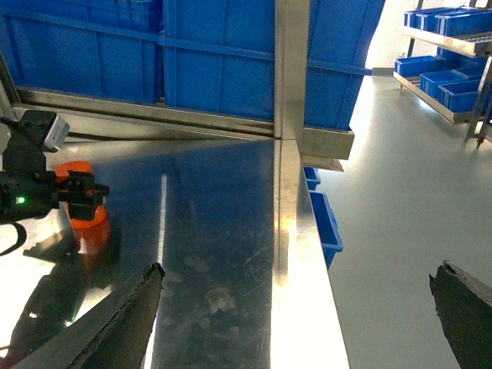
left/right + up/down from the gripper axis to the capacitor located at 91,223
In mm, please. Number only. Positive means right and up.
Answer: -258, -195
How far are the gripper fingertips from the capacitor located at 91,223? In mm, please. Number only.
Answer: 444
